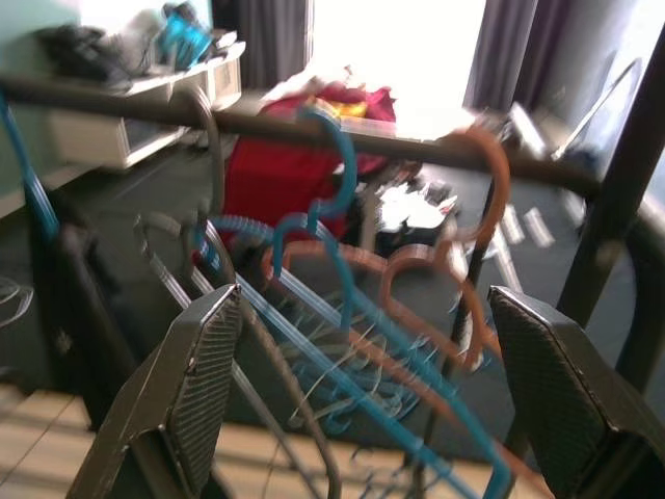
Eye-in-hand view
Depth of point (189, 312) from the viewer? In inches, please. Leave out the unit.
3.6
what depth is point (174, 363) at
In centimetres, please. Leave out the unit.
7.4
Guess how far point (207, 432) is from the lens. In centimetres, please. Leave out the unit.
7.8
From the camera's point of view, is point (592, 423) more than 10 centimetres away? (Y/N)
N
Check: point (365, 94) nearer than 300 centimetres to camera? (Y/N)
Y
